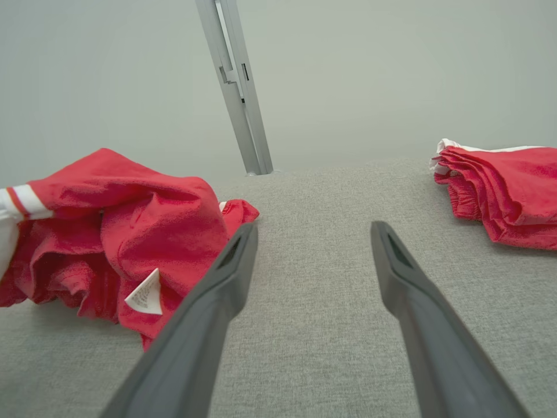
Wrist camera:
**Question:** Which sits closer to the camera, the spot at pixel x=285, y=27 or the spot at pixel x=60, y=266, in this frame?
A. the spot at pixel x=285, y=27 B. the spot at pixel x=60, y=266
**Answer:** B.

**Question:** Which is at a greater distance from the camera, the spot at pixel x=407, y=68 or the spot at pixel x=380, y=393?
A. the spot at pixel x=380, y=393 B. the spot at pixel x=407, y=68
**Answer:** B.

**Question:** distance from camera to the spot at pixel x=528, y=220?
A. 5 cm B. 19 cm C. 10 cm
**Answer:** B.

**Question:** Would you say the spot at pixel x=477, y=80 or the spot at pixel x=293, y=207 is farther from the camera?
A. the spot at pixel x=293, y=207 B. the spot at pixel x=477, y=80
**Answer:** B.

